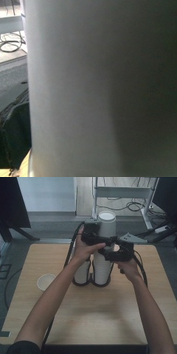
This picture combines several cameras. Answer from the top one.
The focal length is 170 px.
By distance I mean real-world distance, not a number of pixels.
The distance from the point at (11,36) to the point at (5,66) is 0.64 meters.
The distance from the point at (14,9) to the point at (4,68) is 1.42 meters.
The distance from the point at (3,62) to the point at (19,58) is 0.15 meters.
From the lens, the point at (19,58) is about 1.83 meters away.
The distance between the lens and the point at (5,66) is 1.70 meters.
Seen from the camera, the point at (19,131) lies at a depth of 0.08 meters.
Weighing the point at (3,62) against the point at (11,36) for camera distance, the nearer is the point at (3,62).
